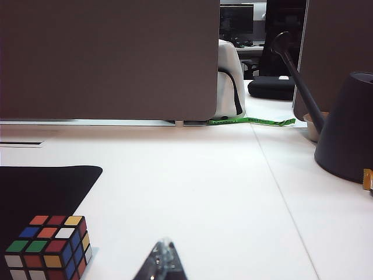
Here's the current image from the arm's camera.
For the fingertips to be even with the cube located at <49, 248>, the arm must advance 10 cm.
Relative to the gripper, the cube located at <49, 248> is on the left.
